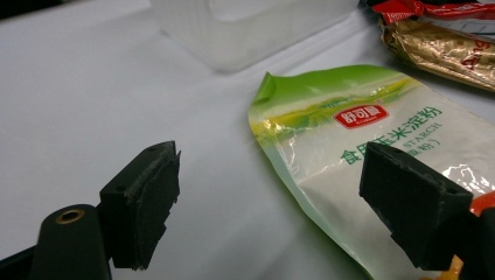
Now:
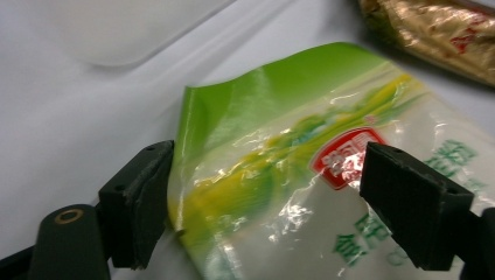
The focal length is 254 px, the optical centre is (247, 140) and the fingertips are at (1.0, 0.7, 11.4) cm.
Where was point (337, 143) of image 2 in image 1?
[353, 109]
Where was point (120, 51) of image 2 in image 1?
[230, 63]
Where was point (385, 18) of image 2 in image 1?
[400, 46]
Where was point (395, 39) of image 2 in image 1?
[409, 60]
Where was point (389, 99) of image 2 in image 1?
[394, 91]
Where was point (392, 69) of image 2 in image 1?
[403, 75]
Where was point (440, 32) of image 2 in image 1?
[450, 56]
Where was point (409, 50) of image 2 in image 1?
[420, 67]
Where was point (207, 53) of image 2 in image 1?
[278, 67]
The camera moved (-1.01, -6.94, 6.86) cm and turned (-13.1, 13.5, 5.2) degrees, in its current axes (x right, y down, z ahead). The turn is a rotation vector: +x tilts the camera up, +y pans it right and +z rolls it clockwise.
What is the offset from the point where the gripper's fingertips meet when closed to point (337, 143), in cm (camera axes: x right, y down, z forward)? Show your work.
Same point in image 1: (353, 109)
Lens distortion: small
Without the rotation = (353, 109) rotated by (13.1, -13.5, -5.2) degrees = (286, 44)
Disparity in y = 44 - 143 = -99 px
Pixels from centre = 44 - 140 = -96 px
Depth = (focal length · move down - pixels from centre · move ahead) / disparity = (254 · (-6.94) - (-96) · 6.86) / (-99) = (-1762.76 - (-658.56)) / (-99) = -1104.2 / (-99) = 11.2 cm
Right of the camera = (x - centre x) · depth / focal length = (337 - 247) · 11.2 / 254 = 4.0 cm
Down from the camera = (y - centre y) · depth / focal length = (143 - 140) · 11.2 / 254 = 0.1 cm
Offset = (right, down, depth) - fingertips = (4.0, 0.1, 11.2) - (1.0, 0.7, 11.4) = (3.0, -0.6, -0.2) cm
Between the fingers? maybe
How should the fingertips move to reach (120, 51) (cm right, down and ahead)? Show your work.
Same point in image 1: (230, 63)
Lens distortion: small
Without the rotation = (230, 63) rotated by (13.1, -13.5, -5.2) degrees = (151, -8)
Disparity in y = -8 - 51 = -59 px
Pixels from centre = -8 - 140 = -148 px
Depth = (focal length · move down - pixels from centre · move ahead) / disparity = (254 · (-6.94) - (-148) · 6.86) / (-59) = (-1762.76 - (-1015.28)) / (-59) = -747.48 / (-59) = 12.7 cm
Right of the camera = (x - centre x) · depth / focal length = (120 - 247) · 12.7 / 254 = -6.3 cm
Down from the camera = (y - centre y) · depth / focal length = (51 - 140) · 12.7 / 254 = -4.5 cm
Offset = (right, down, depth) - fingertips = (-6.3, -4.5, 12.7) - (1.0, 0.7, 11.4) = (-7.3, -5.2, 1.3) cm
Between the fingers? no
